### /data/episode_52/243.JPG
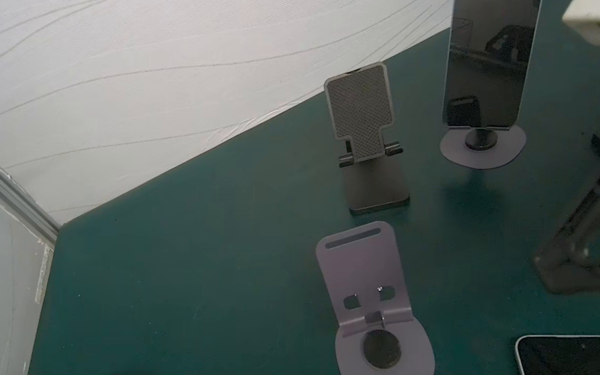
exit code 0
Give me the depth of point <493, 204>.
0.408 m

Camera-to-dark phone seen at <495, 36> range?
0.388 m

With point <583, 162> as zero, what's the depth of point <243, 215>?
0.084 m

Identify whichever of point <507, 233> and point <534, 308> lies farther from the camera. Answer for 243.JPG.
Point <507, 233>

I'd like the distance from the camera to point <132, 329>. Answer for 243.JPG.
0.417 m

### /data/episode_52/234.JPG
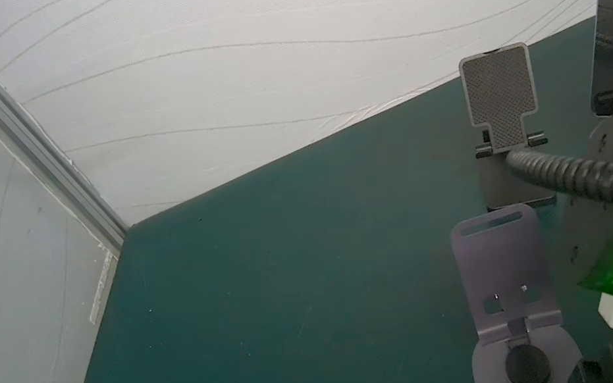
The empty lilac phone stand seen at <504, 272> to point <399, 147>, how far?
0.324 m

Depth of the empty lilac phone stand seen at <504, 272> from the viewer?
0.283 m

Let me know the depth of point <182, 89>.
0.650 m

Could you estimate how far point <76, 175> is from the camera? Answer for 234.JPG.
0.701 m

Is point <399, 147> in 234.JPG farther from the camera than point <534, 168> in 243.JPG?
Yes

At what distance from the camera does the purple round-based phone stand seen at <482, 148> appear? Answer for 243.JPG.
0.461 m

